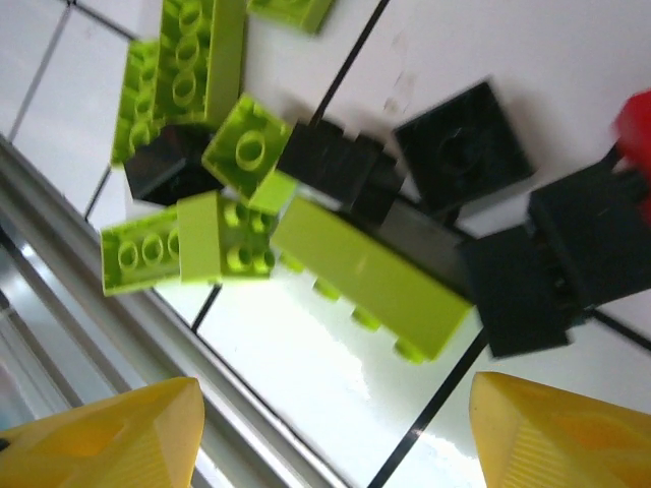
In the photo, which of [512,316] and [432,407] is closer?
[512,316]

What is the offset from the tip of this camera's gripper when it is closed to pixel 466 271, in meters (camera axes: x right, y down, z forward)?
(0.035, -0.028, 0.012)

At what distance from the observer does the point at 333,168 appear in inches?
4.91

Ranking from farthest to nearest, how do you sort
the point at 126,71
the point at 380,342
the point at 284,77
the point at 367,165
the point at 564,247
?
1. the point at 126,71
2. the point at 284,77
3. the point at 380,342
4. the point at 367,165
5. the point at 564,247

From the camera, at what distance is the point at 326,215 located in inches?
4.86

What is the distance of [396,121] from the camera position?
0.493ft

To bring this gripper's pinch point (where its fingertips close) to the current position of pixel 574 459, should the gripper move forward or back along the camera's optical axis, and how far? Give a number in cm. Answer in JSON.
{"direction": "back", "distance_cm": 3.7}

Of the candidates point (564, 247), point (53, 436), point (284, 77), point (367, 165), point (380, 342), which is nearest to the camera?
point (53, 436)

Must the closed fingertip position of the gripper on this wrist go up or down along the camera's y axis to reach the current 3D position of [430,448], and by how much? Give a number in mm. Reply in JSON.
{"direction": "down", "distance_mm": 33}

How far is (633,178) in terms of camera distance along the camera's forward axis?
9.5cm

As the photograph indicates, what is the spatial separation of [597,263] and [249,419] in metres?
0.137

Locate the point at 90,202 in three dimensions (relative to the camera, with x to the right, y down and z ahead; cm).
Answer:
(-13.1, -2.5, 22.2)

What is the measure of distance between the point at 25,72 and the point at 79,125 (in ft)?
0.246

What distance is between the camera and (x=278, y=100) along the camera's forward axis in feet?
0.571

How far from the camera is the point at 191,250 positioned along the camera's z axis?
146 mm

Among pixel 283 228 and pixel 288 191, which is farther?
pixel 288 191

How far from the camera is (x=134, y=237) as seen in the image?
0.622 ft

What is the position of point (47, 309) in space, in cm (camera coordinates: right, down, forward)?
(-15.8, 3.5, 22.7)

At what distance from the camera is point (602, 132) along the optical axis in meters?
0.122

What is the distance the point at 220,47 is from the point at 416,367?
15.1cm

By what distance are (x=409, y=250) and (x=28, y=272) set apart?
0.231 metres

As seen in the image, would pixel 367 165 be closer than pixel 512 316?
No

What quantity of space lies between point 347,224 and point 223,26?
11.2cm

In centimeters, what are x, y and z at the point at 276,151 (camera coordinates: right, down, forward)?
(-1.8, -3.6, 15.1)

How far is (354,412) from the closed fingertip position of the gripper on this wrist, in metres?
0.060

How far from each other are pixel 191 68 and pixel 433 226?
0.121 metres

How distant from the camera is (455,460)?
13.1cm
